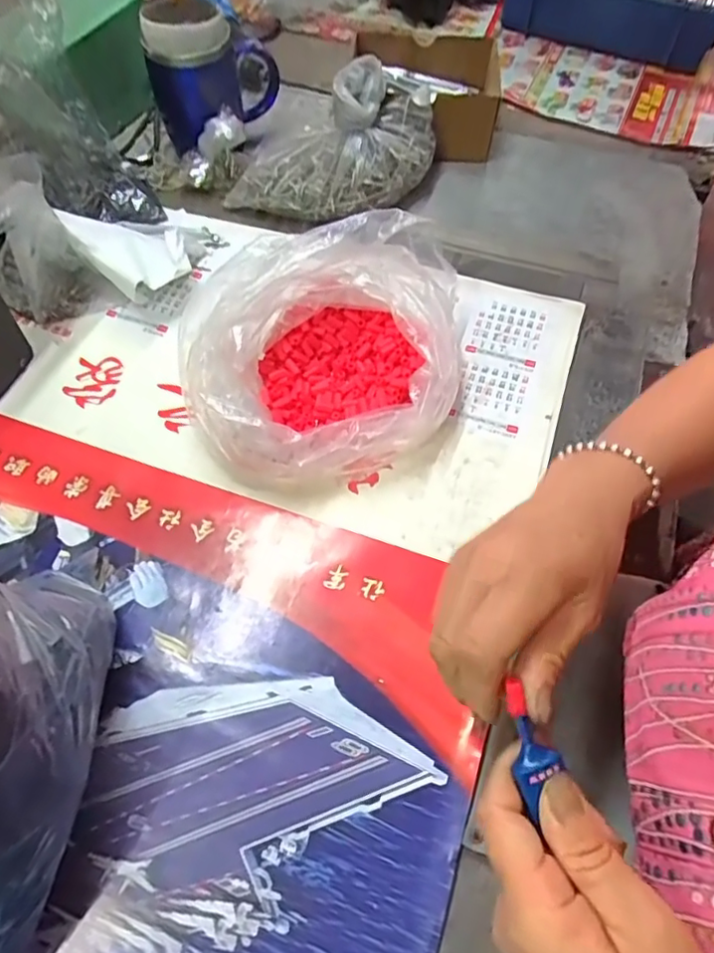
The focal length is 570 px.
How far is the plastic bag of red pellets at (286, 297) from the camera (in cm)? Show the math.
Edges: (178, 350), (461, 350)
Actual size ≈ 22.6 cm
Size in the image = 461 - 178 = 283 px
Depth = focal length × actual size / size in the image = 570 × 22.6 / 283 = 45.5 cm
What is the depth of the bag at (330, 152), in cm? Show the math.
Edges: (229, 210), (383, 68)
Actual size ≈ 20.7 cm
Size in the image = √((383 - 229)² + (210 - 68)²) = 209 px
Depth = focal length × actual size / size in the image = 570 × 20.7 / 209 = 56.5 cm
